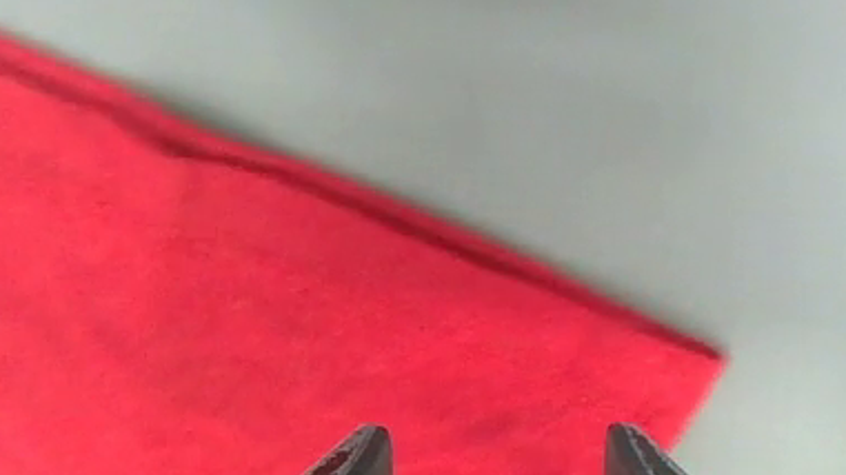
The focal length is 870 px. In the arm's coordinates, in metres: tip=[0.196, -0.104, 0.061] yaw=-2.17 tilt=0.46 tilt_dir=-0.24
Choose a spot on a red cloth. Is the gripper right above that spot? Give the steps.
Red cloth: at (96, 316)
Where the gripper would land: (539, 311)
Offset right in the image ≈ -0.109 m
Offset up in the image ≈ -0.009 m
Image right, in the arm's axes = (cos(yaw), sin(yaw)) = (cos(-2.17), sin(-2.17)) = (-0.564, -0.826)
Image up, in the arm's axes = (-sin(yaw), cos(yaw)) = (0.826, -0.564)
Move = offset right * image right + offset up * image up = -0.109 * (-0.564, -0.826) + (-0.009) * (0.826, -0.564) = (0.054, 0.095) m
New position = tip + move = (0.196, -0.104) + (0.054, 0.095) = (0.250, -0.009) m
Distance to move = sqrt(0.054^2 + 0.095^2) = 0.109 m
Lined up (within 0.02 m)? 0.109 >= 0.02, so no
